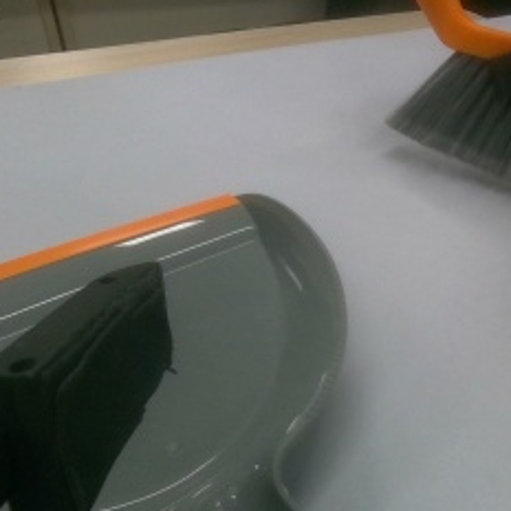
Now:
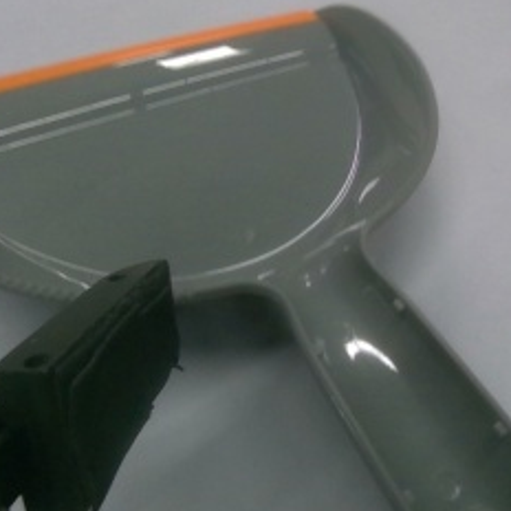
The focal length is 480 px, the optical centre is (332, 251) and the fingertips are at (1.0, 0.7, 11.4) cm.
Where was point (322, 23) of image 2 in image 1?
[242, 206]
